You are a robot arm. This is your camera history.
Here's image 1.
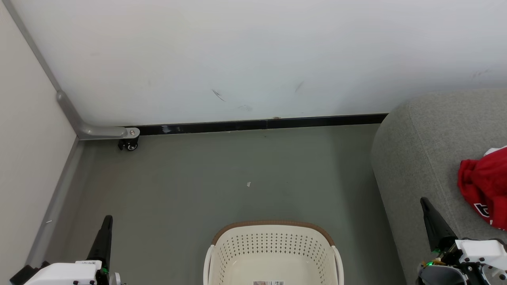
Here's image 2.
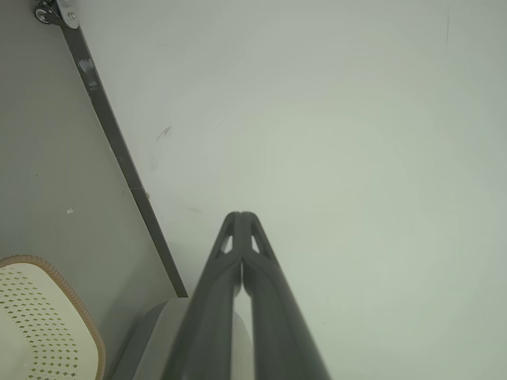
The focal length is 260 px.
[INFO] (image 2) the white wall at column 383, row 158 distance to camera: 0.683m.
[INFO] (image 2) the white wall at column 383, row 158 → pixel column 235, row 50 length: 0.459m.
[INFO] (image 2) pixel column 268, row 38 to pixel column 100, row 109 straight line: 0.467m.
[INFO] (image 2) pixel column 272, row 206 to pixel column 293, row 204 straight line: 0.064m.
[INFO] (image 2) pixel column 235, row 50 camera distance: 0.578m.
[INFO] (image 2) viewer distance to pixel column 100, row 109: 0.660m.
